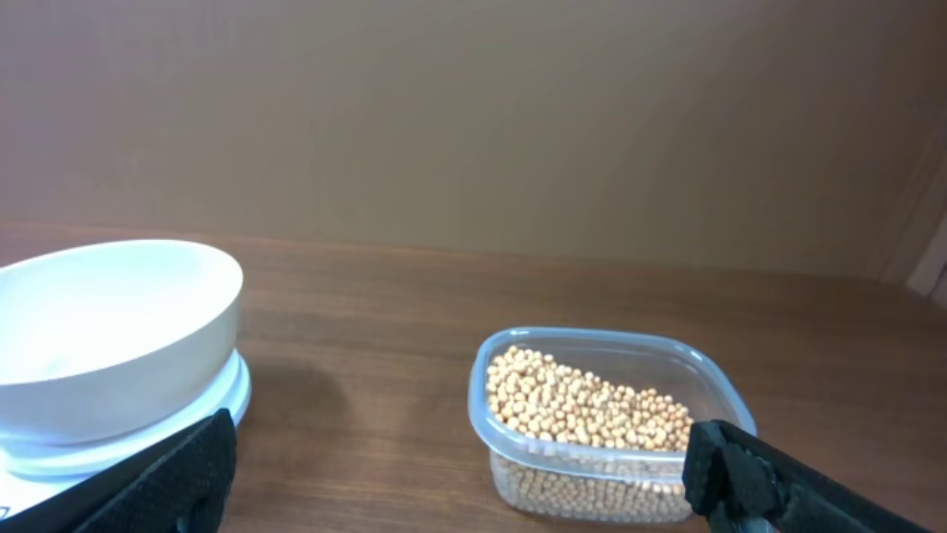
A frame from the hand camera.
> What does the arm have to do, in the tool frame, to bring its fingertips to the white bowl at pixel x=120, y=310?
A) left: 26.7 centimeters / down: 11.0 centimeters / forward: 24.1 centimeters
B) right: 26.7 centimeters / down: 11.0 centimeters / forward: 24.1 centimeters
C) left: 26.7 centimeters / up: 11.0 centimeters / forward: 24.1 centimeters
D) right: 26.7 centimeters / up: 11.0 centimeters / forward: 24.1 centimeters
A
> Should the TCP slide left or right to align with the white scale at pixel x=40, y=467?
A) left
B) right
A
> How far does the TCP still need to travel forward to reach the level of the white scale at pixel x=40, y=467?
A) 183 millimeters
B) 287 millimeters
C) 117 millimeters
C
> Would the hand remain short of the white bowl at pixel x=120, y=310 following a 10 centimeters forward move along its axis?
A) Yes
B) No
A
